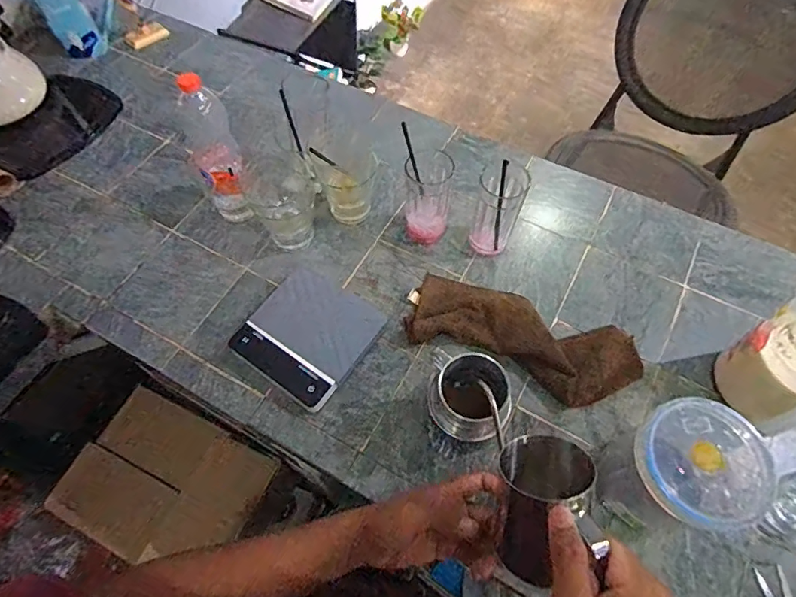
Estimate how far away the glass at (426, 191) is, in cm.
69.3
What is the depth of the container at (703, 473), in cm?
50.3
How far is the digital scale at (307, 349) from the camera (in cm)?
65.2
